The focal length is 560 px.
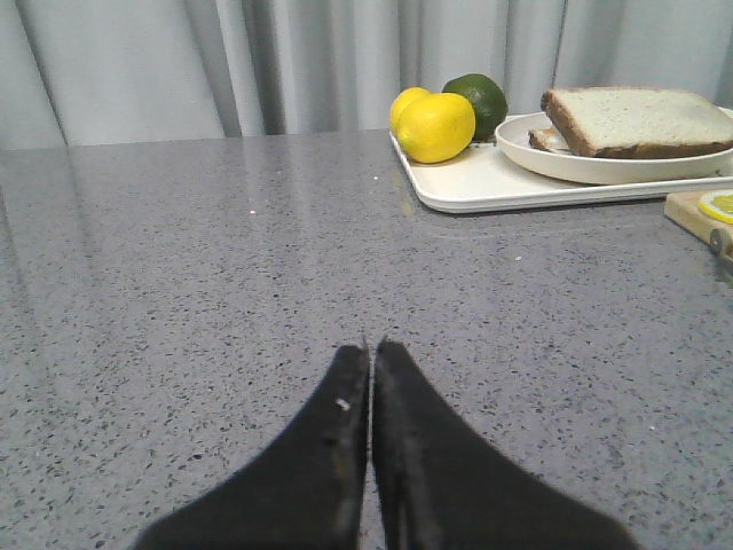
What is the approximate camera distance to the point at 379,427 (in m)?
0.10

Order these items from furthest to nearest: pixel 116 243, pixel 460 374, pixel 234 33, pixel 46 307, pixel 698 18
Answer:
pixel 698 18 → pixel 234 33 → pixel 116 243 → pixel 46 307 → pixel 460 374

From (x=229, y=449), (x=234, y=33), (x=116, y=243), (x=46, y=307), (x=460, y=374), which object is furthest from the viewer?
(x=234, y=33)

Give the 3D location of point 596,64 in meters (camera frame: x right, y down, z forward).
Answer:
(0.291, -0.235, 0.721)

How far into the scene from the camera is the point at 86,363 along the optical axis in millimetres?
269

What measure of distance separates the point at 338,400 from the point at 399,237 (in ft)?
0.96

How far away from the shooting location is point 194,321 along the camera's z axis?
11.73 inches

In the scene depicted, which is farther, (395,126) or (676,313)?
(395,126)

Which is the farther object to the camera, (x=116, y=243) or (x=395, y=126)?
(x=395, y=126)

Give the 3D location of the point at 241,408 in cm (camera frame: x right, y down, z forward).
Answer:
(-5.2, 6.6, 23.4)

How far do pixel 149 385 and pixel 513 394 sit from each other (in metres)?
0.16

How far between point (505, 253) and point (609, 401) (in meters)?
0.14

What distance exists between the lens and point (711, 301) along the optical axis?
0.946 feet

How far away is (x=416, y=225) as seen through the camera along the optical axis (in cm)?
40.2

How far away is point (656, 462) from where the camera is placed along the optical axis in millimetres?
197

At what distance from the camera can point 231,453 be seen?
211 millimetres

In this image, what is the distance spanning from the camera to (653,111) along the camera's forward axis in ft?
1.53

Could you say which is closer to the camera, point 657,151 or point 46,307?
point 46,307

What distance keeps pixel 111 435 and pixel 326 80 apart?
560mm

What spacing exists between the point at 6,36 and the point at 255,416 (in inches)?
23.76

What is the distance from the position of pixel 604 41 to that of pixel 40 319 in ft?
2.27

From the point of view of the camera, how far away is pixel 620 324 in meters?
0.27

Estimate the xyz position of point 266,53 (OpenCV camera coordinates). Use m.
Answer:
(-0.121, -0.235, 0.677)
